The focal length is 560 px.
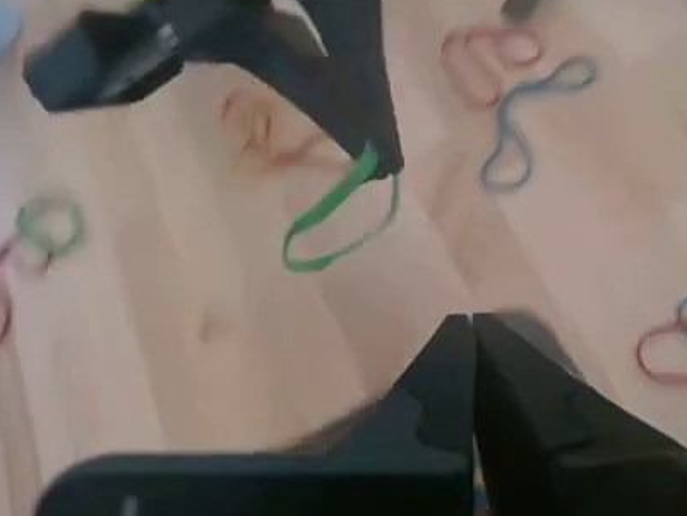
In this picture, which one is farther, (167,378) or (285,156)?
(285,156)

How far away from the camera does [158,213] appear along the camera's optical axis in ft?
1.523

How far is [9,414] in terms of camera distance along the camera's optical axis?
435mm

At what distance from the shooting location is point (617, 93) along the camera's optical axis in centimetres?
39.0

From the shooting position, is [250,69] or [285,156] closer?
[250,69]

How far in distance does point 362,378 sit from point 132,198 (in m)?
0.251

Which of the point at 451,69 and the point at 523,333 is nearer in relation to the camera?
the point at 523,333

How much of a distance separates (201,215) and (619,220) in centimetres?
31.3

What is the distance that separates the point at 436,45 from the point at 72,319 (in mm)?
361

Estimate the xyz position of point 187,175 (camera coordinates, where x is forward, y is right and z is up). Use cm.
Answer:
(47.0, -12.7, 6.8)

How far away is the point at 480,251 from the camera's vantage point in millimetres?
377

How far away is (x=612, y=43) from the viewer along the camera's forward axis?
40.6 centimetres

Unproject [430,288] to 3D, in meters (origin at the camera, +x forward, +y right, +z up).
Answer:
(0.378, 0.061, -0.021)

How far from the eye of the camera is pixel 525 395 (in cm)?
6.9

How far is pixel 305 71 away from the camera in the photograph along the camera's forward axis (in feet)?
0.619

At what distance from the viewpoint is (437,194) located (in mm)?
402

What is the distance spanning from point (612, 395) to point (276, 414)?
0.215 metres
